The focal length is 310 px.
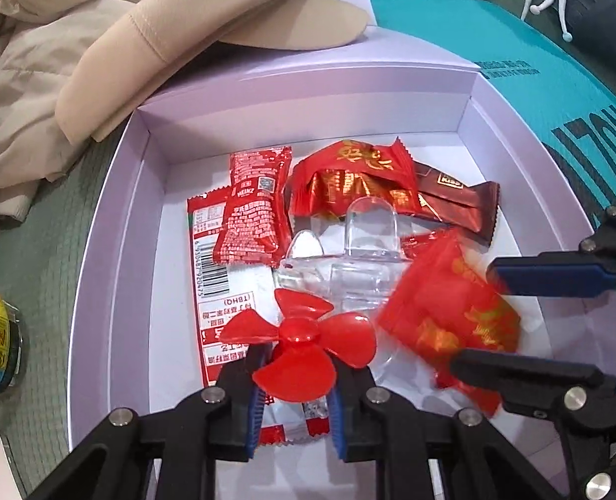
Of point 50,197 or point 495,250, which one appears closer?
point 495,250

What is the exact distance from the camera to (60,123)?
0.138 m

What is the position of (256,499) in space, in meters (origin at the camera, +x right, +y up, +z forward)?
(-0.022, -0.110, 0.101)

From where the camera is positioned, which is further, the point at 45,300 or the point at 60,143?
the point at 60,143

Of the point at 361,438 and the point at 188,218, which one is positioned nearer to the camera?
the point at 361,438

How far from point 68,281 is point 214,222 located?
0.385 feet

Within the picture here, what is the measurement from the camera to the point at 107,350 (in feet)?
0.338

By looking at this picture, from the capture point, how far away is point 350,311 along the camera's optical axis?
0.126 m

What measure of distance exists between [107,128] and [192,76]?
6.3cm

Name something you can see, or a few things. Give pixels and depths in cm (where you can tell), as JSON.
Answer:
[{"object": "cream puffer jacket", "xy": [8, 63]}, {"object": "teal printed bag", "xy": [570, 98]}, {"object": "dark brown snack bar", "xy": [456, 198], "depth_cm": 15.6}, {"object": "shallow lilac cardboard box", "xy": [107, 282], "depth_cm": 11.4}, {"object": "beige peaked cap", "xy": [207, 29], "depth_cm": 12.3}, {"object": "red four-bladed plastic propeller", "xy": [302, 337], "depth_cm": 9.6}]

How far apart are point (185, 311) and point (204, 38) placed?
0.489ft

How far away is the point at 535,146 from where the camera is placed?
0.414 ft

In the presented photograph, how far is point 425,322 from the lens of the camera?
10.4 cm

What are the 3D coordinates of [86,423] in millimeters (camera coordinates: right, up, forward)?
(-80, -64, 77)

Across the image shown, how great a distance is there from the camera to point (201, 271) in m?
0.146

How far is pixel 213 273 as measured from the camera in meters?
0.144

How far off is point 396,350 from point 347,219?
65mm

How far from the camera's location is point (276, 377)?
82mm
